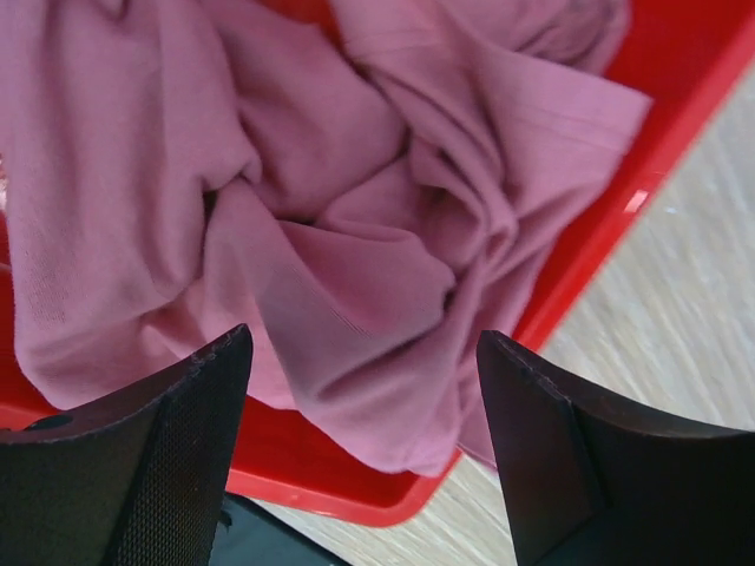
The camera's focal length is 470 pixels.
Would the horizontal pixel coordinate of the centre be smaller than that of the red plastic tray at pixel (688,50)?
a: no
b: yes
=> b
If the red plastic tray at pixel (688,50) were pushed to the left in the image, would it end up nearer the photo's centre?
a: yes
b: no
=> a
